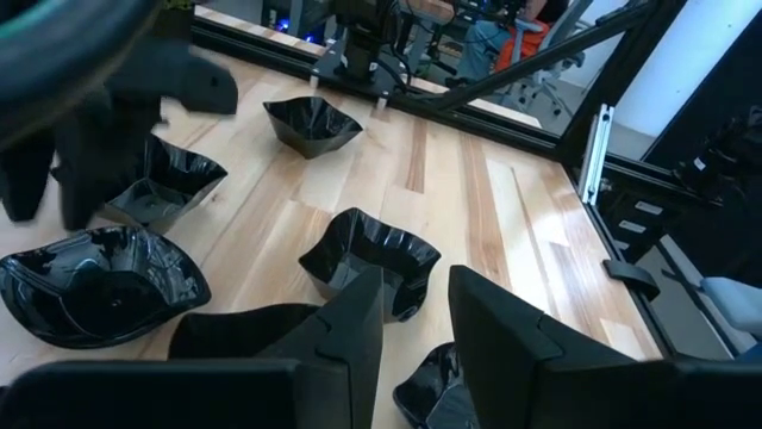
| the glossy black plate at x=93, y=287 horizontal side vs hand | left |
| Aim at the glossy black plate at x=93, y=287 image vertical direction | down |
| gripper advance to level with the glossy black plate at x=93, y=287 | 4 inches |
